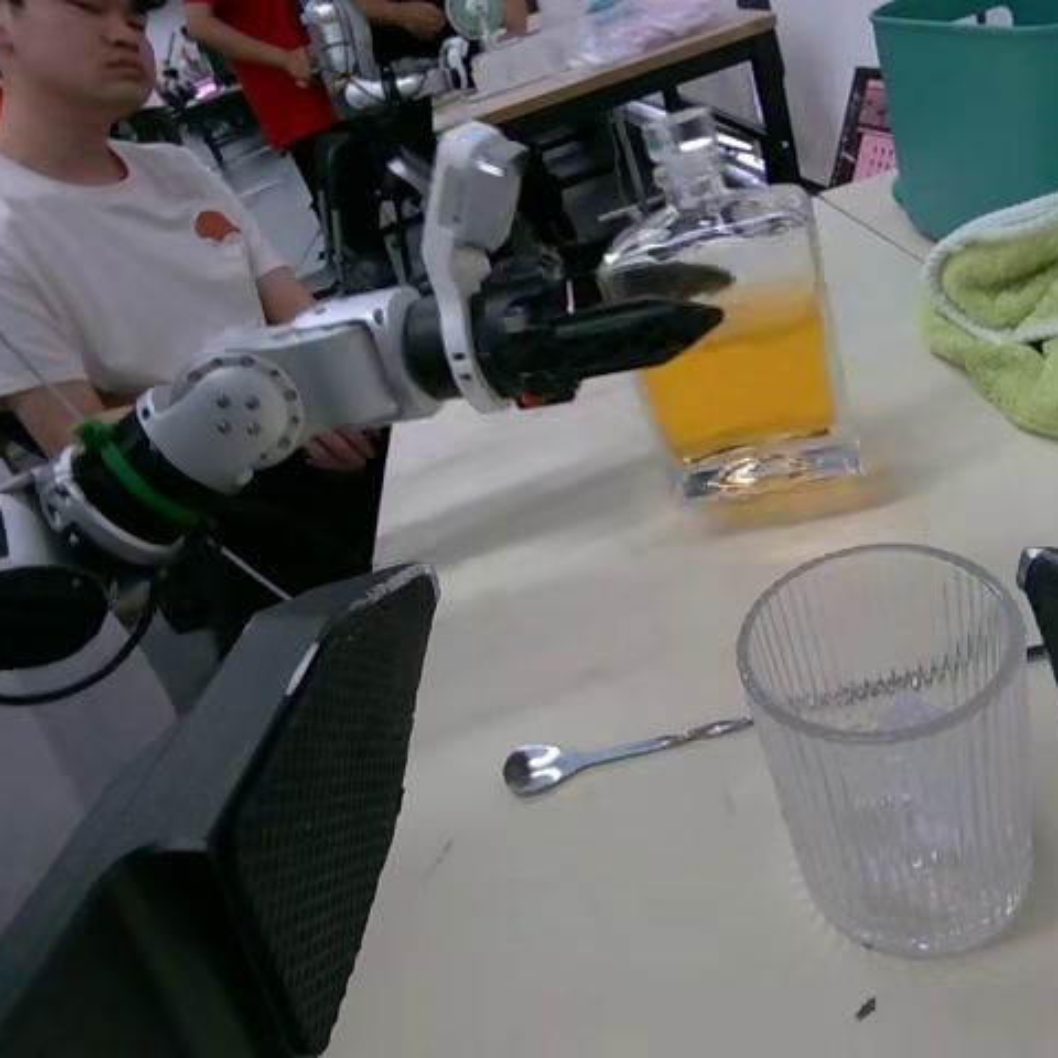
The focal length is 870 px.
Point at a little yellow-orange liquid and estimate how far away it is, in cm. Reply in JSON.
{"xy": [748, 386], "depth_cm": 39.3}
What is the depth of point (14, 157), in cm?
92.2
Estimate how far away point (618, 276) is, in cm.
37.2
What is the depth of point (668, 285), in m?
0.370
